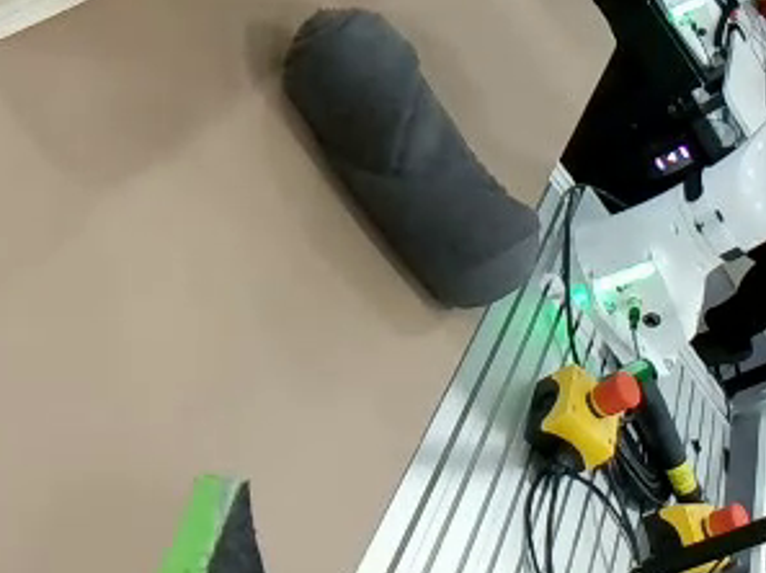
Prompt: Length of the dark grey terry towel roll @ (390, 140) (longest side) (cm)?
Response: 20.8

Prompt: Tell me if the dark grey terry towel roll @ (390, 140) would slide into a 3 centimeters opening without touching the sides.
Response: No

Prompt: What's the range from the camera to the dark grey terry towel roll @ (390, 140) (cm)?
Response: 55.1

